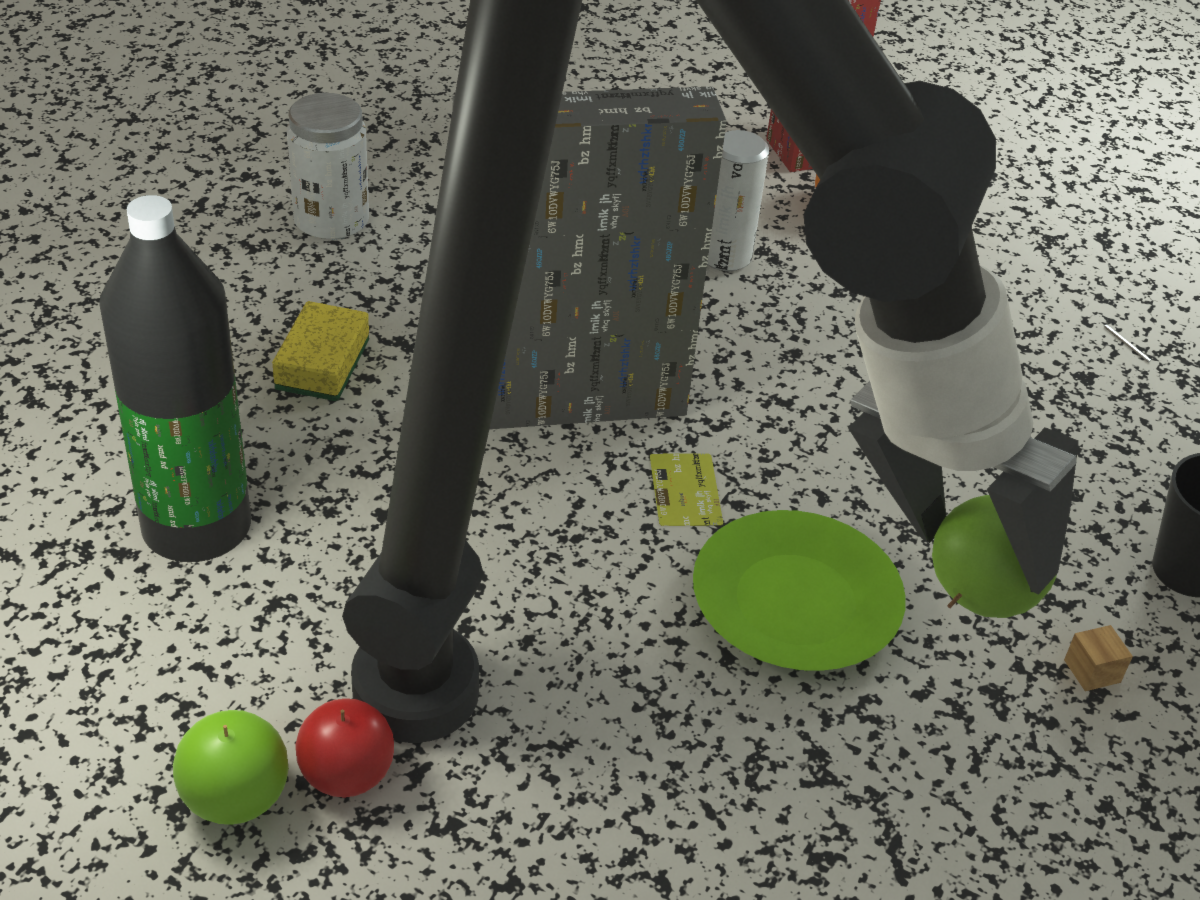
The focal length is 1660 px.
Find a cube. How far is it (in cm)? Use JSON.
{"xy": [1098, 658], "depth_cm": 126.8}
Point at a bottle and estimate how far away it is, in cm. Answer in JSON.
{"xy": [176, 390], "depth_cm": 119.8}
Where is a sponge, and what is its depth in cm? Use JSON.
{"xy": [321, 351], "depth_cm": 146.6}
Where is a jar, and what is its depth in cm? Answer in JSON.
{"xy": [328, 165], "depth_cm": 157.1}
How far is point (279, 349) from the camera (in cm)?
146.7
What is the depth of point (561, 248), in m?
1.330
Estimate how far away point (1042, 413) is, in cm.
151.8
